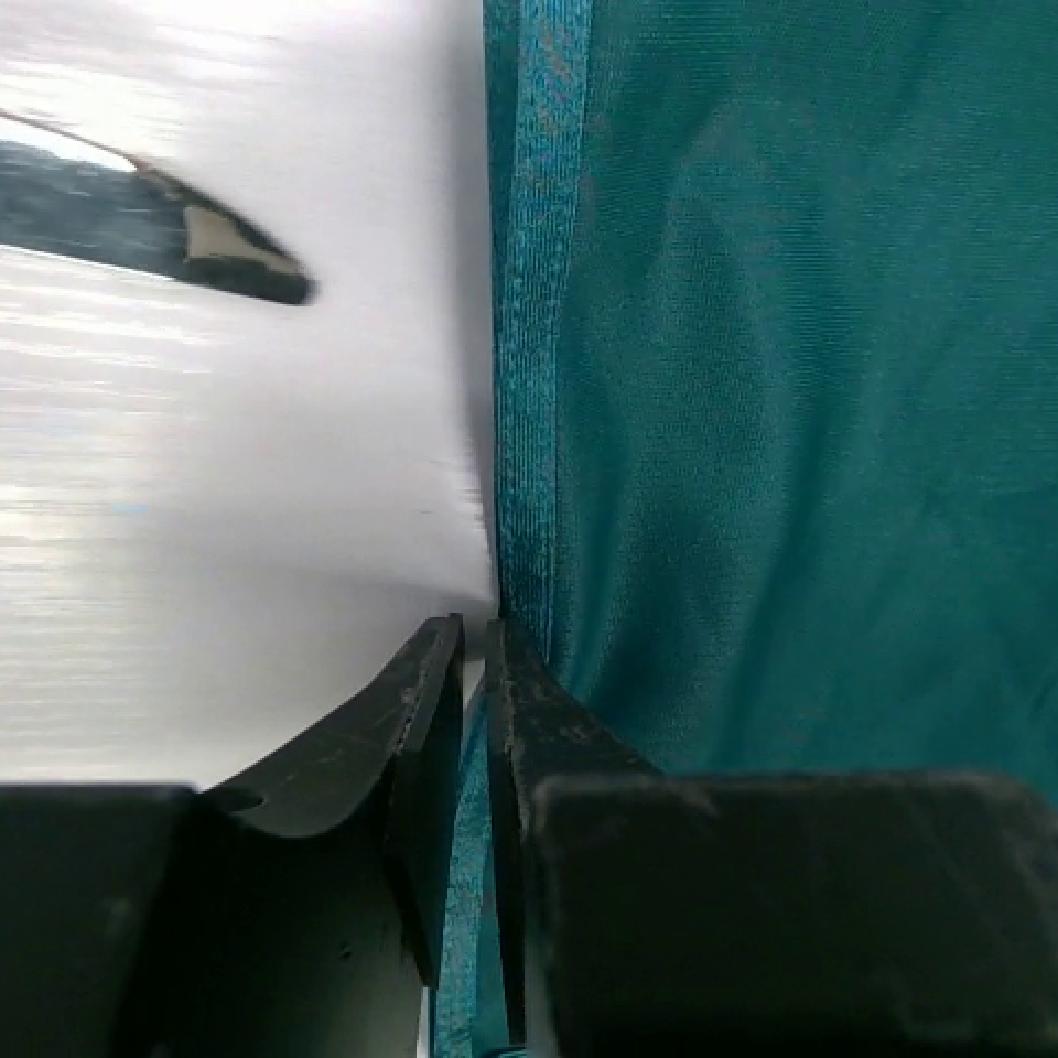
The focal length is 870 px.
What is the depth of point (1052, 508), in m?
0.173
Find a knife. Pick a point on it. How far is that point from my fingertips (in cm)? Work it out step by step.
Where the fingertips would meet: pixel (472, 635), depth ≈ 14.9 cm
Knife: pixel (40, 197), depth ≈ 11.4 cm
Ahead = object depth - fingertip depth = 11.4 - 14.9 = -3.5 cm
Right of the fingertips ≈ -5.6 cm
Down from the fingertips ≈ -6.2 cm
Total distance = √(ahead² + right² + down²) = √((-3.5)² + (-5.6)² + (-6.2)²) = 9.1 cm
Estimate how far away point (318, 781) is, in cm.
8.0
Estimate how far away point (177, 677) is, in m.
0.145
